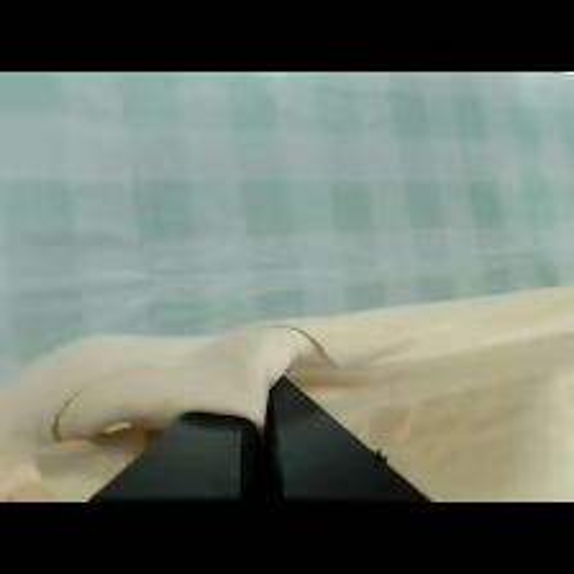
Q: How far is pixel (398, 90) from pixel (44, 272) in m?
A: 0.340m.
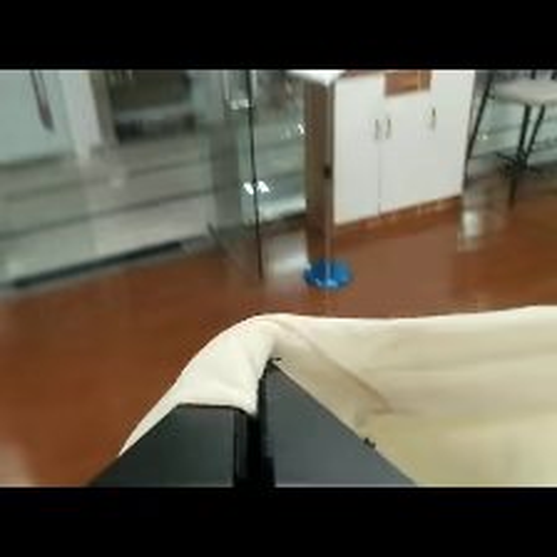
Q: How far is pixel (486, 155) from pixel (351, 225) in m?
A: 1.149m.
